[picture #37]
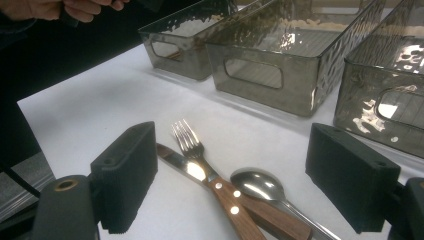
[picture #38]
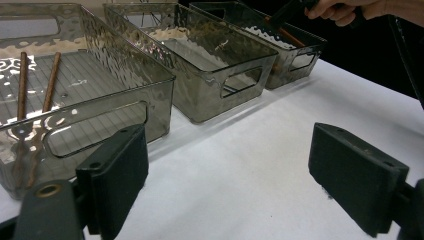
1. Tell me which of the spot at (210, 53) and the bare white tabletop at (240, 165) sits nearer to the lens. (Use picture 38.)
the bare white tabletop at (240, 165)
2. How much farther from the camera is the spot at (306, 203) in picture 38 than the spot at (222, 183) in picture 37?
1.1 inches
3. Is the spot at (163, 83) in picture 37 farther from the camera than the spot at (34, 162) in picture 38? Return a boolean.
true
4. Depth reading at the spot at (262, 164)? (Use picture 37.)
8.5 inches
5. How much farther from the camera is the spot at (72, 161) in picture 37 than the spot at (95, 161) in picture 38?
8.3 inches
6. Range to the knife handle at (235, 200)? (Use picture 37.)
6.7 inches
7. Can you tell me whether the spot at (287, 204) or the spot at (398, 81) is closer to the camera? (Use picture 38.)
the spot at (287, 204)
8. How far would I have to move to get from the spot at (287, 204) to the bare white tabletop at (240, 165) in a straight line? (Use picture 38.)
2.4 inches
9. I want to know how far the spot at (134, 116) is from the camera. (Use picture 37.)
12.8 inches
